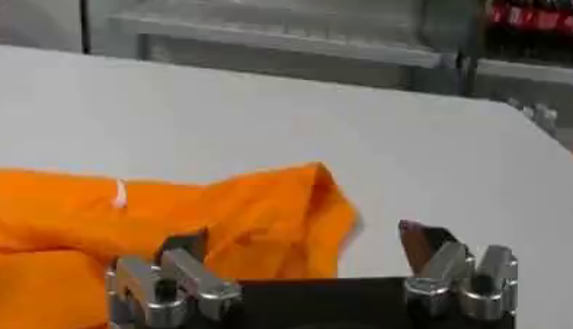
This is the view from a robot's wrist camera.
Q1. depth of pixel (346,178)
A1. That's 43.5 centimeters.

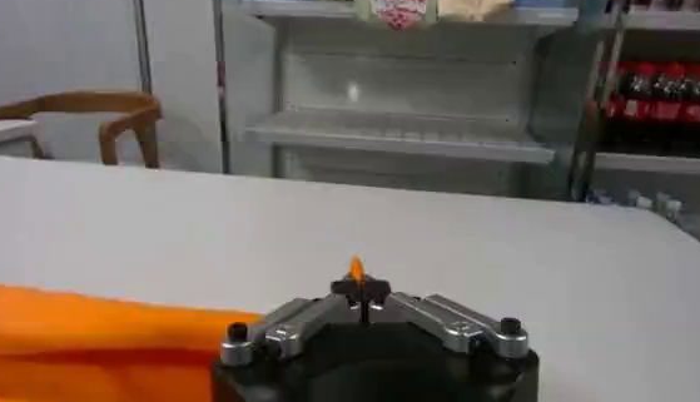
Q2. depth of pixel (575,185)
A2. That's 108.1 centimeters.

